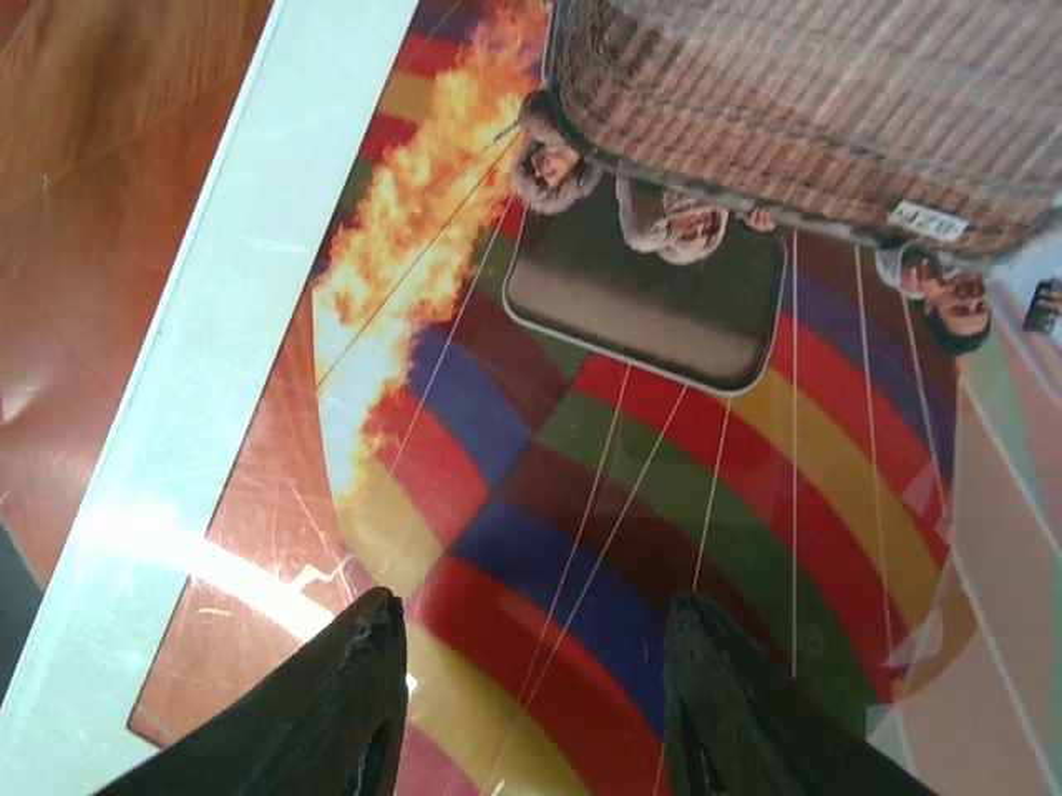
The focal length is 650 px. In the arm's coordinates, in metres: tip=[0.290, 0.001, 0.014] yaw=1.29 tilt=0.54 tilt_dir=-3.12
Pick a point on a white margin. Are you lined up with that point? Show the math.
White margin: pixel (326, 53)
Going straight down, the gripper lands at: (548, 602)
Error right in the image ≈ -0.037 m
Error up in the image ≈ 0.092 m
Image right, in the arm's axes = (cos(yaw), sin(yaw)) = (cos(1.29), sin(1.29)) = (0.277, 0.961)
Image up, in the arm's axes = (-sin(yaw), cos(yaw)) = (-0.961, 0.277)
Move = error right × image right + error up × image up = -0.037 × (0.277, 0.961) + 0.092 × (-0.961, 0.277) = (-0.099, -0.010) m
Target = tip + move = (0.290, 0.001) + (-0.099, -0.010) = (0.191, -0.009) m
Distance to move = √((-0.099)² + (-0.010)²) = 0.100 m
Lined up (within 0.02 m)? 0.100 ≥ 0.02, so no
